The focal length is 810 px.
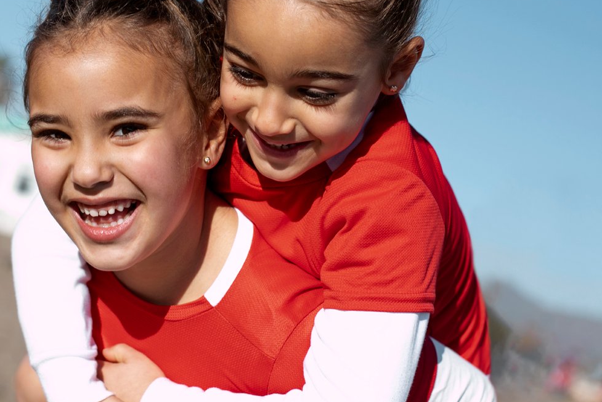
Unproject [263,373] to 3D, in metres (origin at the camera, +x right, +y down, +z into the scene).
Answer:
(-0.09, 0.42, 2.00)

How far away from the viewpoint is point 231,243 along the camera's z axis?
7.13 feet

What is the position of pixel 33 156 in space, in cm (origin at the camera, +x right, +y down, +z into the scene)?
(-67, -11, 196)

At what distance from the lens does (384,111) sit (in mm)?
2074

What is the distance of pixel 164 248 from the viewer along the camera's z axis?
2137 mm

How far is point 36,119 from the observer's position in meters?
1.95

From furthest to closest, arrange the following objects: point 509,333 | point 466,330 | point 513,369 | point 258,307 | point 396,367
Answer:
point 513,369, point 509,333, point 466,330, point 258,307, point 396,367

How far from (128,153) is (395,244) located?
66 cm

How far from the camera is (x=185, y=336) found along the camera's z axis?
2107 millimetres

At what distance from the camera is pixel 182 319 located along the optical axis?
6.91ft

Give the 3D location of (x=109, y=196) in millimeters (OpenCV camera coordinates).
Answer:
(-462, -9, 1919)

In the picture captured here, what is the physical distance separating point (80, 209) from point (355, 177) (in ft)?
2.28

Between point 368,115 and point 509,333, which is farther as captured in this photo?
point 509,333

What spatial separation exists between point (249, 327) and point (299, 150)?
46cm

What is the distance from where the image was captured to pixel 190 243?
218cm

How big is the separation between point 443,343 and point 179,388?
78cm

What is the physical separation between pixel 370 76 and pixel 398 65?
0.16 meters

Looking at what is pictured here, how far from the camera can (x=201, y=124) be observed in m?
2.11

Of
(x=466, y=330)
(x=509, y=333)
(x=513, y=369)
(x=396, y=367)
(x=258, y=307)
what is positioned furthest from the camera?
(x=513, y=369)

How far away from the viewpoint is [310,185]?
2050mm

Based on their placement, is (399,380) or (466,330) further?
(466,330)

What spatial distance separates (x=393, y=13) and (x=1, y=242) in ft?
78.0

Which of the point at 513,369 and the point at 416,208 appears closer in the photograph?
the point at 416,208
